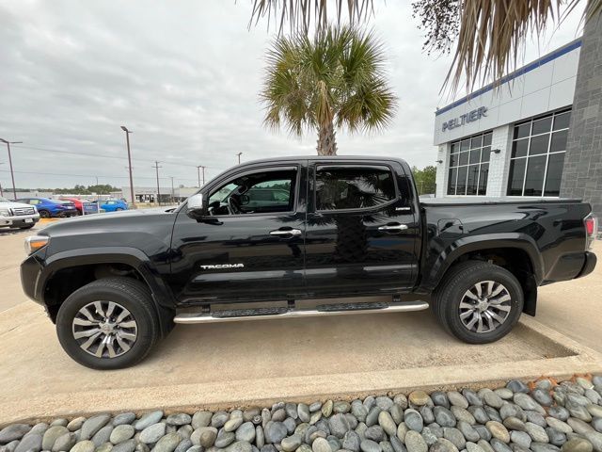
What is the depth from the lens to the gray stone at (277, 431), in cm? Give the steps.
Edge pixels: (264, 432), (287, 432)
Physical span parallel to the image plane ~ 15.3 cm
Span in the image = 287 - 264 = 23 px
Focal length ~ 280 px
Depth = focal length * physical span / span in the image = 280 * 15.3 / 23 = 186.3 cm
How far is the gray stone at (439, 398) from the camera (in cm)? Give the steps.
Edge pixels: (432, 400), (448, 400)
Physical span parallel to the image plane ~ 11.6 cm
Span in the image = 448 - 432 = 16 px
Depth = focal length * physical span / span in the image = 280 * 11.6 / 16 = 203.0 cm
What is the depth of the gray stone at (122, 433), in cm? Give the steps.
Edge pixels: (109, 438), (134, 429)
Physical span parallel to the image plane ~ 17.2 cm
Span in the image = sqrt((134 - 109)**2 + (438 - 429)**2) = 27 px
Depth = focal length * physical span / span in the image = 280 * 17.2 / 27 = 178.4 cm
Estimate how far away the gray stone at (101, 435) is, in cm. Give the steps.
Edge pixels: (94, 443), (113, 427)
Physical span parallel to the image plane ~ 15.9 cm
Span in the image = sqrt((113 - 94)**2 + (443 - 427)**2) = 25 px
Depth = focal length * physical span / span in the image = 280 * 15.9 / 25 = 178.1 cm
